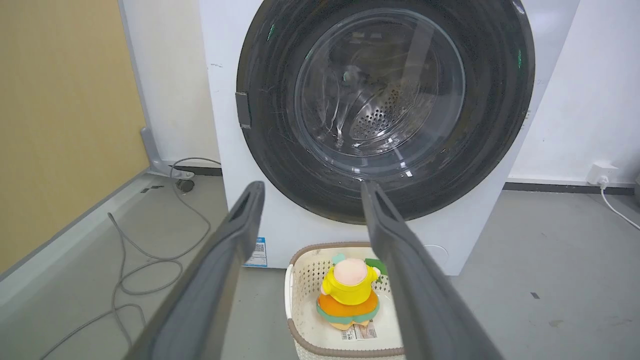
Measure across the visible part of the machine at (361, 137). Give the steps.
True span ≈ 58.8 cm
Edges: (217, 137), (524, 137)
Apparent span = 524 - 217 = 307 px
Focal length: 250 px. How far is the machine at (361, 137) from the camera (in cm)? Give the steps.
Depth = focal length · true span / apparent span = 250 · 58.8 / 307 = 47.9 cm
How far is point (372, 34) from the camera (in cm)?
41.2
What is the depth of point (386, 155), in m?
0.537
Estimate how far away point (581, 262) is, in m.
0.735
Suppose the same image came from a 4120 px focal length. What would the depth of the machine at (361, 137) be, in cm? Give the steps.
Depth = focal length · true span / apparent span = 4120 · 58.8 / 307 = 789.1 cm
